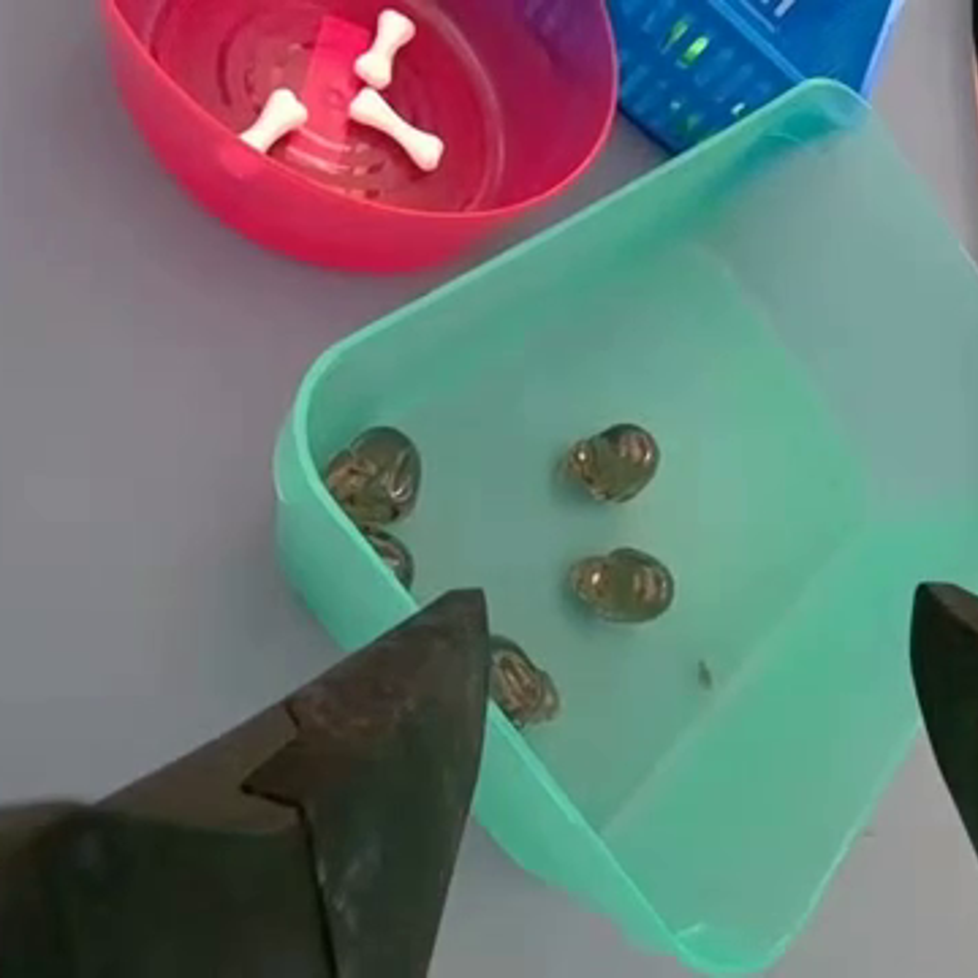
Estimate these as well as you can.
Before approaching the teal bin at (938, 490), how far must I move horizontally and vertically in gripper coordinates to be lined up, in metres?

Right 0.091 metres, down 0.040 metres

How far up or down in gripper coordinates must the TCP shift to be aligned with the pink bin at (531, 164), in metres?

Up 0.054 metres

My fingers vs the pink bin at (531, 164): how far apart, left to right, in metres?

Left 0.031 metres

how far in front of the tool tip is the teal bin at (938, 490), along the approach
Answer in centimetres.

16.0 centimetres

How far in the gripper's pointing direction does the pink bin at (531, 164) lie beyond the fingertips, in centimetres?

15.1 centimetres

